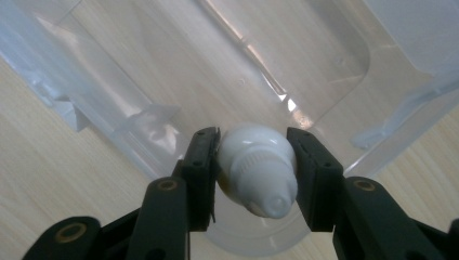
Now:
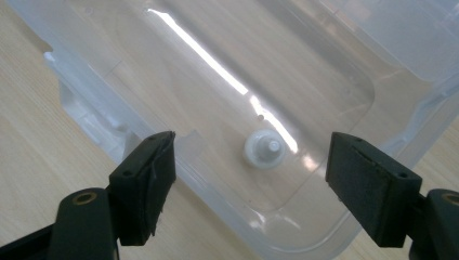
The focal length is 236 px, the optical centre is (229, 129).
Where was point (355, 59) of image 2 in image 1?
[356, 21]
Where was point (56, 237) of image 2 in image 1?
on the gripper
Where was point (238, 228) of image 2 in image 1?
hidden
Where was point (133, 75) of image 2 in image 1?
[97, 20]
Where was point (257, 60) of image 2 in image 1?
[242, 13]
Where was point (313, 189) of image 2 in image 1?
hidden
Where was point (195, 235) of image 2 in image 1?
hidden
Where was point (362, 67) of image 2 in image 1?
[361, 32]
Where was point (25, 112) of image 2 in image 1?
out of view
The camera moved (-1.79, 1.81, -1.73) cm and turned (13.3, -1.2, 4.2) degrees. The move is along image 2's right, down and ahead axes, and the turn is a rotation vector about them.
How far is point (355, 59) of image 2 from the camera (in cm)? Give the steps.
Same point in image 1: (356, 21)
Lens distortion: small
With the camera's turn undone = (356, 21) rotated by (-13.3, 1.2, -4.2) degrees = (346, 73)
Parallax in y = 73 - 59 = 14 px
Pixels from centre = 73 - 129 = -56 px
Depth = (focal length * move down - pixels from centre * move ahead) / parallax = (236 * 1.81 - (-56) * (-1.73)) / 14 = (427.16 - 96.88) / 14 = 330.28 / 14 = 23.6 cm
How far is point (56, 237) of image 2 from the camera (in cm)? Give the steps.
Same point in image 1: it moves with the camera, so can't triangulate
Estimated depth: about 5.2 cm
